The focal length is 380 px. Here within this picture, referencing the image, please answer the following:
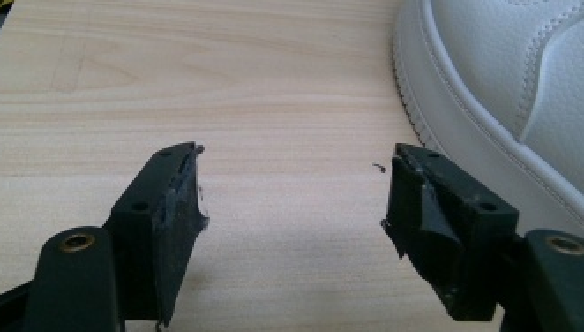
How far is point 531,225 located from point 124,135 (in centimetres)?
14.1

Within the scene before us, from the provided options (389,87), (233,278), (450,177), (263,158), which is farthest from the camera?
(389,87)

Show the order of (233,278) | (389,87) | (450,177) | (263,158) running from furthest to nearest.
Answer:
1. (389,87)
2. (263,158)
3. (233,278)
4. (450,177)

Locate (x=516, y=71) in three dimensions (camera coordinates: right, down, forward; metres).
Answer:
(0.073, -0.031, 0.130)

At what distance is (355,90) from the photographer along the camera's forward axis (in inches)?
6.97

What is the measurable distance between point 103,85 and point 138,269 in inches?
4.24

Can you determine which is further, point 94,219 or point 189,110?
point 189,110

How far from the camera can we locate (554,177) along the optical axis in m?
0.121

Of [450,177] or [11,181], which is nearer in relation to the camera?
[450,177]

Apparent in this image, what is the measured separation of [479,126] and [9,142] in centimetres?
16.4

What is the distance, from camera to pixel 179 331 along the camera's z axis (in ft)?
0.335

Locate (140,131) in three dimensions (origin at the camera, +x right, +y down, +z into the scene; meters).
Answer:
(-0.057, -0.013, 0.138)

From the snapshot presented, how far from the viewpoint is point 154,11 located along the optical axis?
0.183 m

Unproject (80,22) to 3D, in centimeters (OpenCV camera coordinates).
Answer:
(-9.8, -6.7, 16.8)

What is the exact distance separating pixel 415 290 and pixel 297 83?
0.317 feet

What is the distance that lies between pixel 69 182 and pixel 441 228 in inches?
4.36

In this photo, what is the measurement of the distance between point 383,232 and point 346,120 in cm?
5.2

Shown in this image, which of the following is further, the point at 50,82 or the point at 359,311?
the point at 50,82

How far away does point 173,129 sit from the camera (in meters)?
0.142

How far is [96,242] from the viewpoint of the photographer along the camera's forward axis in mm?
62

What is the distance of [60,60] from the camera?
5.95 inches

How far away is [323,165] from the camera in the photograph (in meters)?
0.147

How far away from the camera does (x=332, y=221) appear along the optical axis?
0.133 m
